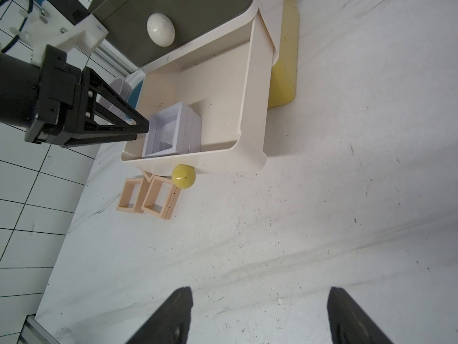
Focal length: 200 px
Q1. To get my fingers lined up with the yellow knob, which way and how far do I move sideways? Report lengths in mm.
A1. Left by 95 mm

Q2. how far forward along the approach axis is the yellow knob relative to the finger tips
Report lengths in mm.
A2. 164 mm

